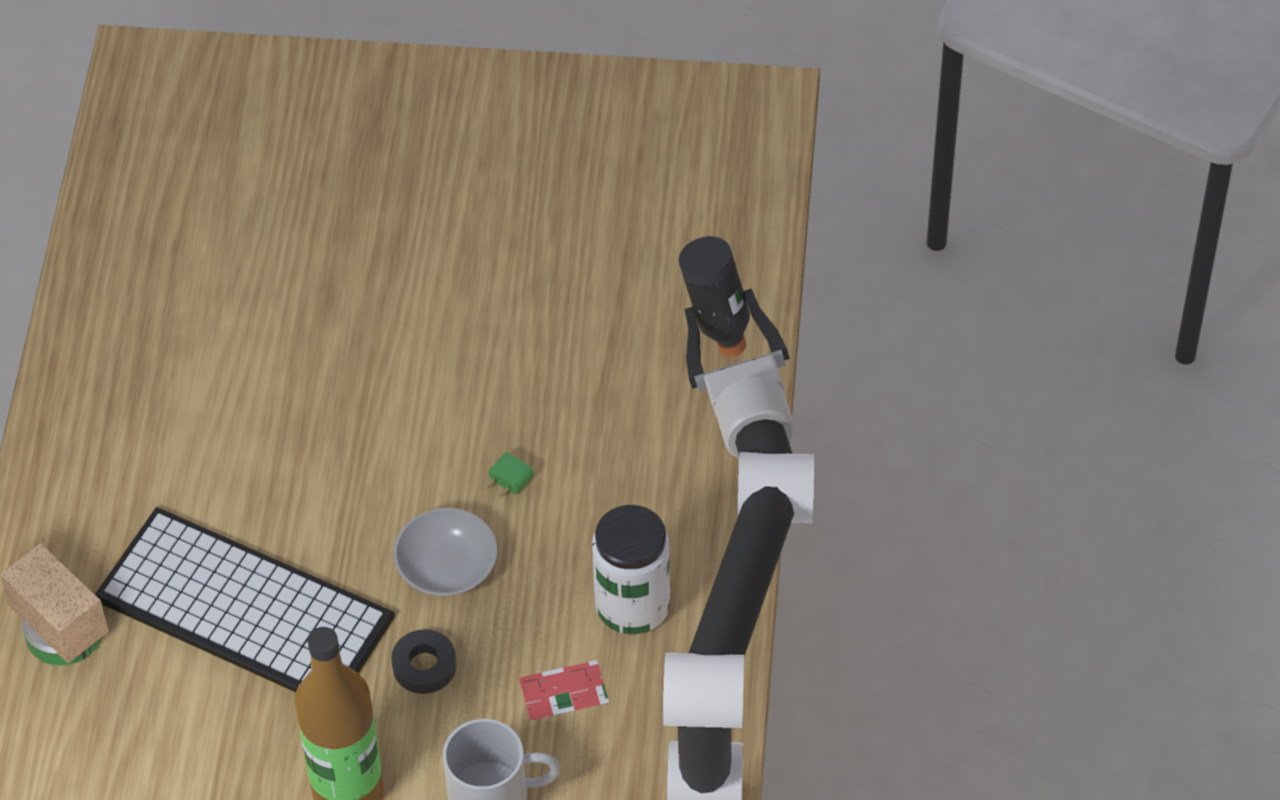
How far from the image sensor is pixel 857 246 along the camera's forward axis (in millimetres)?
4965

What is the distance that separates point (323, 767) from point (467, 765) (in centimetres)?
18.0

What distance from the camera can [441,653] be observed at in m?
3.830

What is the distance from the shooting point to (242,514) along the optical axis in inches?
155.79

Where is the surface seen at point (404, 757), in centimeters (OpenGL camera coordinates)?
(-24.8, -37.6, -378.0)

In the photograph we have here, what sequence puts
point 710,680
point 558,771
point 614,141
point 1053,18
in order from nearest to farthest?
point 710,680
point 558,771
point 614,141
point 1053,18

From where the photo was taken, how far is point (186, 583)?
3.891 m

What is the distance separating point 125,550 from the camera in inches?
154.24

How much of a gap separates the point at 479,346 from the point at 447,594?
0.350 meters

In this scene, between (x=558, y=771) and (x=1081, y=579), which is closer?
(x=558, y=771)

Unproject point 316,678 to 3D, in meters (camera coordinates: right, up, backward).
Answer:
(-0.319, -0.275, -3.552)

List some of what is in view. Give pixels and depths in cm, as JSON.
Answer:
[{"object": "bowl", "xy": [445, 551], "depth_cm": 392.1}, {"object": "mug", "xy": [490, 763], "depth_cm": 377.0}]

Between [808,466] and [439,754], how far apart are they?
541 millimetres

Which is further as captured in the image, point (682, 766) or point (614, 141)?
point (614, 141)

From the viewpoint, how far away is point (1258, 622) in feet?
15.128

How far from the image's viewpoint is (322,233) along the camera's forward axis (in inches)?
164.46

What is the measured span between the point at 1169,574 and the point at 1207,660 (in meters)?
0.135

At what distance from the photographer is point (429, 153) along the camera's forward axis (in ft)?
13.919
